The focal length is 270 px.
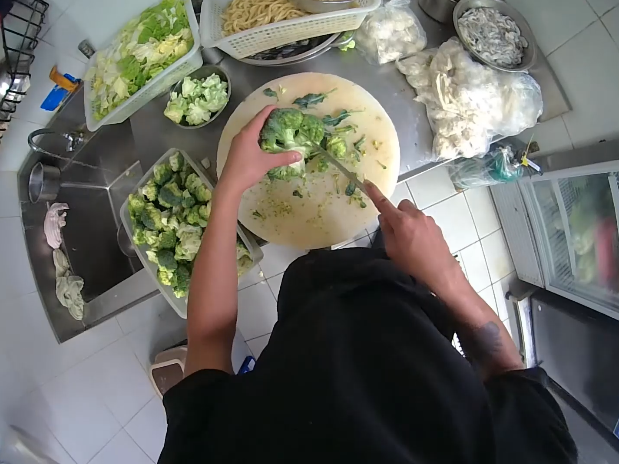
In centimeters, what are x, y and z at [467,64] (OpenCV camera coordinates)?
(34.6, -37.3, 43.2)

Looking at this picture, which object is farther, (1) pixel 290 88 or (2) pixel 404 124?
(2) pixel 404 124

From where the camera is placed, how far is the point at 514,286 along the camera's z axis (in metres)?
1.296

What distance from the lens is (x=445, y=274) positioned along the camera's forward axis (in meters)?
0.302

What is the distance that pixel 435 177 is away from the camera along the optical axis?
4.346 ft

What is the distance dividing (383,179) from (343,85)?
0.700 feet

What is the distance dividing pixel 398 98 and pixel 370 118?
0.555ft

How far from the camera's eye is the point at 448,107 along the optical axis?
51.7 centimetres

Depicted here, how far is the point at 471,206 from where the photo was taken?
1340 mm

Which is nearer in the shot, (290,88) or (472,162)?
(290,88)

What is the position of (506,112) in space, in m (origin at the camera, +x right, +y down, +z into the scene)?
(0.486, -0.300, 0.483)

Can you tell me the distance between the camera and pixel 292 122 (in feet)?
1.289

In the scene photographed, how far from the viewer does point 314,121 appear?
41.6 cm

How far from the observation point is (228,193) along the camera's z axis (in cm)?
35.8

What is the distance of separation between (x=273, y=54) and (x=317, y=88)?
15.9cm

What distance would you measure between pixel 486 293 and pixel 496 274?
0.135m

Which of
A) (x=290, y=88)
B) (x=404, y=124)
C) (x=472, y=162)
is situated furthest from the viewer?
(x=472, y=162)

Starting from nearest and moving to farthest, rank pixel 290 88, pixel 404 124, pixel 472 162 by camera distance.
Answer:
pixel 290 88 < pixel 404 124 < pixel 472 162

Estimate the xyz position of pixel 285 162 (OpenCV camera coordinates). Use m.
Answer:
(-0.038, -0.107, 0.402)

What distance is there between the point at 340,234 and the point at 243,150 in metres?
0.231

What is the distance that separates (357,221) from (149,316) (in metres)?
1.184

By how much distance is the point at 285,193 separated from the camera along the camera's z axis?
0.511 metres
